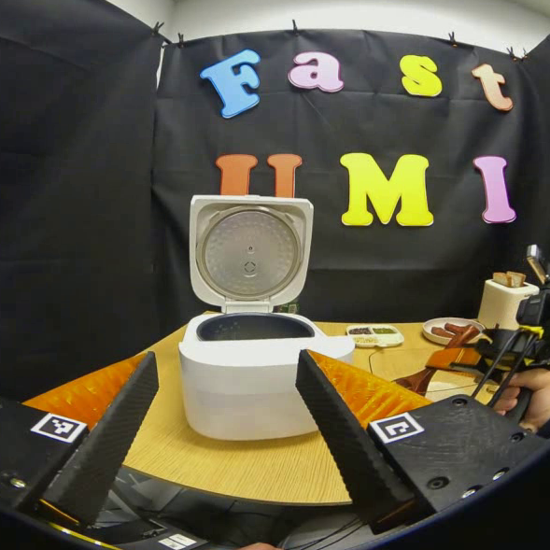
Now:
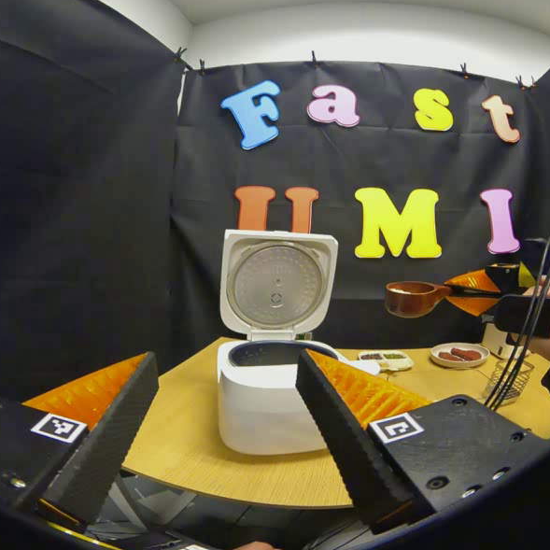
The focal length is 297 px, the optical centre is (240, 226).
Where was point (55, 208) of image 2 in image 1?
[32, 187]
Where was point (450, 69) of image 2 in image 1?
[438, 37]
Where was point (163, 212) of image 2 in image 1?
[145, 186]
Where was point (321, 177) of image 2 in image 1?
[305, 143]
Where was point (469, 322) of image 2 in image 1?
[463, 294]
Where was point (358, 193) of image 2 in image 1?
[343, 159]
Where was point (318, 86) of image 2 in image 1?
[300, 53]
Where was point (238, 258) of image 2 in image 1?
[207, 224]
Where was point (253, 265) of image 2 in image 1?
[223, 232]
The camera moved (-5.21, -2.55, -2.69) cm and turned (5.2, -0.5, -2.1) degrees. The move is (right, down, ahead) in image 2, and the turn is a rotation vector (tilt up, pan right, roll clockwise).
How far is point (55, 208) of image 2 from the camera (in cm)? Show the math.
Match in image 1: (32, 187)
Lens distortion: too large to triangulate
Estimated depth ≈ 73.7 cm
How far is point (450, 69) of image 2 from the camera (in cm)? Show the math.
Match in image 1: (438, 37)
Lens distortion: too large to triangulate
Estimated depth ≈ 99.3 cm
